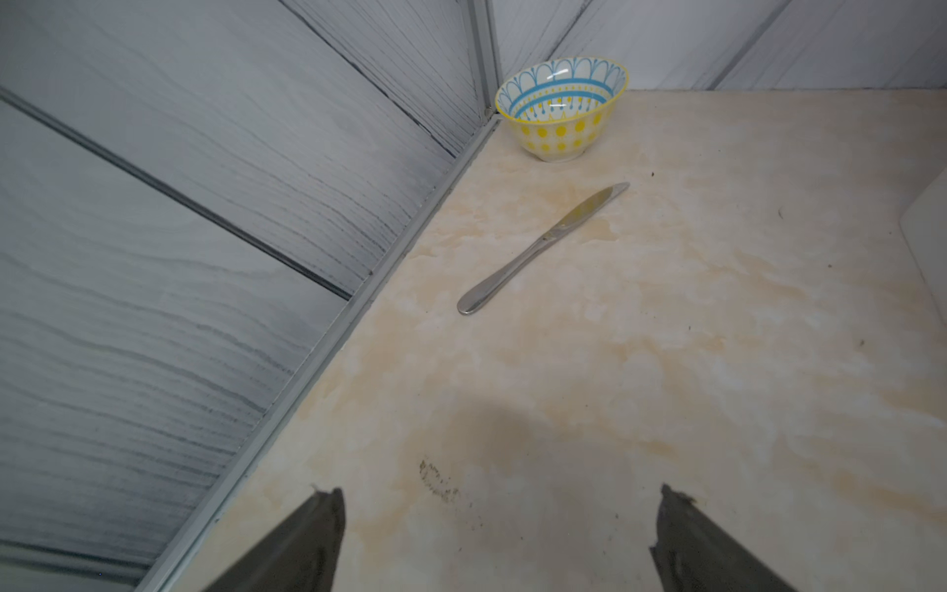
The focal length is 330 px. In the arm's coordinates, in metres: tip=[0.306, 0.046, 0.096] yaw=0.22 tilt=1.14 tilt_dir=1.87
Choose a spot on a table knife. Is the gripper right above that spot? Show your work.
Table knife: at (543, 245)
Spot straight below the gripper: (510, 534)
Gap right in the image ≈ 0.039 m
Gap up in the image ≈ 0.190 m
Image right, in the arm's axes = (cos(yaw), sin(yaw)) = (cos(0.22), sin(0.22)) = (0.976, 0.218)
Image up, in the arm's axes = (-sin(yaw), cos(yaw)) = (-0.218, 0.976)
Move = gap right · image right + gap up · image up = 0.039 · (0.976, 0.218) + 0.190 · (-0.218, 0.976) = (-0.003, 0.194) m
Target = tip + move = (0.306, 0.046) + (-0.003, 0.194) = (0.303, 0.240) m
Distance to move = √((-0.003)² + 0.194²) = 0.194 m
Lined up (within 0.02 m)? 0.194 ≥ 0.02, so no
